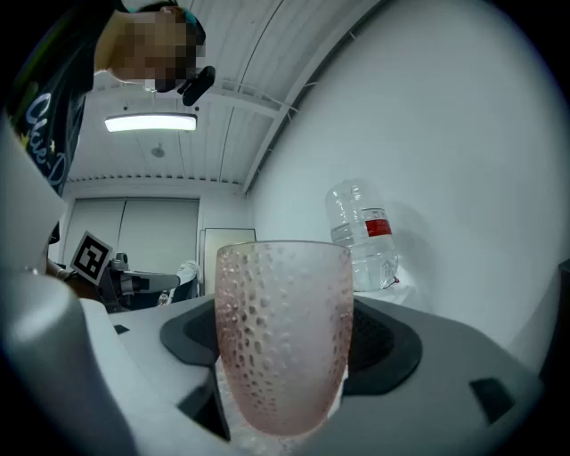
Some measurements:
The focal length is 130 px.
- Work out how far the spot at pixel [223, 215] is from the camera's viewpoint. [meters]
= 2.380
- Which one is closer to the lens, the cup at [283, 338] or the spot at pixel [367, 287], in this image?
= cup at [283, 338]
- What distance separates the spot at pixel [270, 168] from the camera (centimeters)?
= 197.3
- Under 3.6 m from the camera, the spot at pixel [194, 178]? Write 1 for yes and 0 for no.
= 1
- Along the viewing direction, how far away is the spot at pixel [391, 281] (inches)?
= 16.6
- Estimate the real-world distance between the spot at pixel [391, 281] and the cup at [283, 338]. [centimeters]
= 57.2
